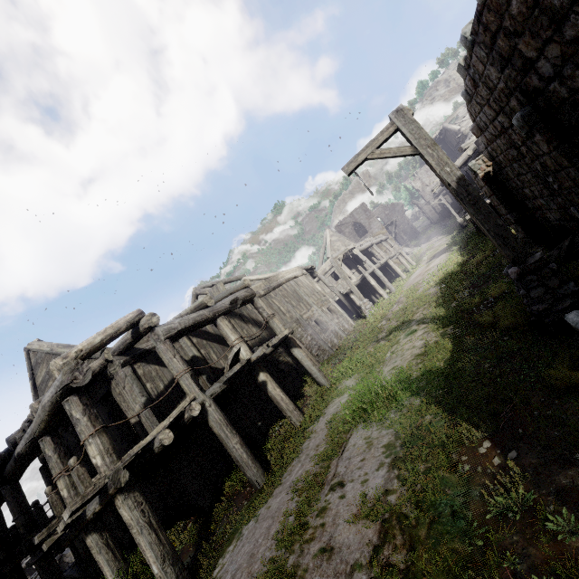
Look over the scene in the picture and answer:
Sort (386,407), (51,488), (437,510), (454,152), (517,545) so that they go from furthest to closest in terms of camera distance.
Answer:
(454,152), (51,488), (386,407), (437,510), (517,545)

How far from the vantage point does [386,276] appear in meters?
32.8

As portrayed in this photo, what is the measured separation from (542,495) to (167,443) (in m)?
6.08

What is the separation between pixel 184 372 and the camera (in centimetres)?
759

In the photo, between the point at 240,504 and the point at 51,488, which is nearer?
the point at 240,504

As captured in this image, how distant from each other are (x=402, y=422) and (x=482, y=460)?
1483 mm

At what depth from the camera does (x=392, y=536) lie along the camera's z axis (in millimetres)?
3295

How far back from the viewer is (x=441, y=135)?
36.7m

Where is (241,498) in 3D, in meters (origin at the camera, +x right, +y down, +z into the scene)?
(-1.22, 5.28, 7.29)

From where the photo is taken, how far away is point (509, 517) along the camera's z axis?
2.86 m

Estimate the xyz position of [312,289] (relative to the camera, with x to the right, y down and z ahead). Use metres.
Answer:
(1.62, 0.03, 20.28)

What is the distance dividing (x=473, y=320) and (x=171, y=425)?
320 inches

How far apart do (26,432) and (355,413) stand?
332 inches

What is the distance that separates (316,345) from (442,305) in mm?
7743

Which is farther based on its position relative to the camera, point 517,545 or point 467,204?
point 467,204

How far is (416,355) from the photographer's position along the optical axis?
7.49 m

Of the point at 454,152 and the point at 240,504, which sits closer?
the point at 240,504

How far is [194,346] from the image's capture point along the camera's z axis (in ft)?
35.8

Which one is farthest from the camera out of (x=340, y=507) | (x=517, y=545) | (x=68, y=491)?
(x=68, y=491)

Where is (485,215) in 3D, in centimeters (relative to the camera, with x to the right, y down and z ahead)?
(346, -130, 512)

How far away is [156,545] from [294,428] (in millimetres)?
4535

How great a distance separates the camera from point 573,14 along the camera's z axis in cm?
370

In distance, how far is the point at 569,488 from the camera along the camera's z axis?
276cm
